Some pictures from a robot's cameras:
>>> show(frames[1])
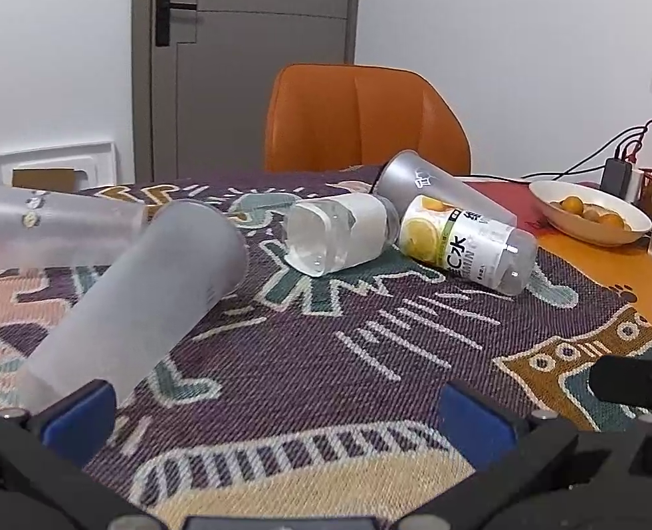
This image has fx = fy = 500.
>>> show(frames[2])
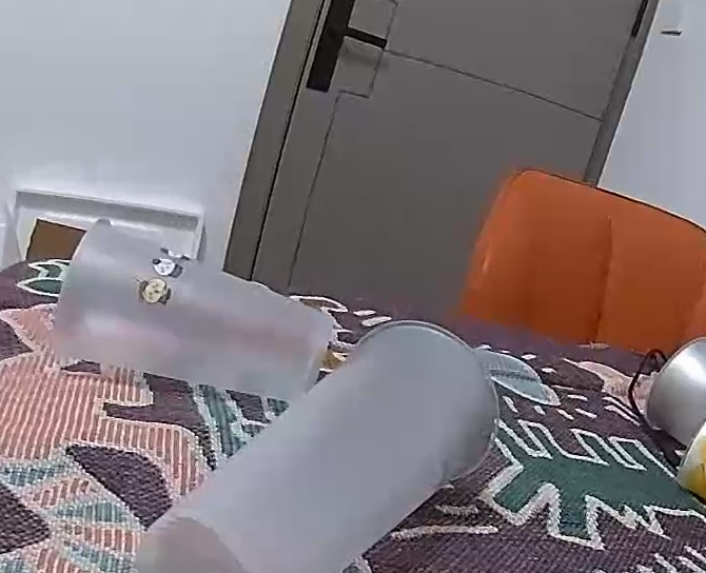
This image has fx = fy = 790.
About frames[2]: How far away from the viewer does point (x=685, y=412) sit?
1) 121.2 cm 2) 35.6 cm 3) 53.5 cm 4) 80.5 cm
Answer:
3) 53.5 cm
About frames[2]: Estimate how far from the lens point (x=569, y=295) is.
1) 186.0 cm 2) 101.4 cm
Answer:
2) 101.4 cm
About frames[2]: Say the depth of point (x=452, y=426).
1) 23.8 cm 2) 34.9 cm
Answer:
2) 34.9 cm
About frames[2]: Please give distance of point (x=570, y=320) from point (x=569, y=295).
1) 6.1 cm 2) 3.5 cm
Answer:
2) 3.5 cm
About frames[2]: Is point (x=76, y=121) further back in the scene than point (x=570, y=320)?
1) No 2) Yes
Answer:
2) Yes
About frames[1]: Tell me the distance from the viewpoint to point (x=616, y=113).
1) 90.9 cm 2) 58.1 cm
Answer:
1) 90.9 cm
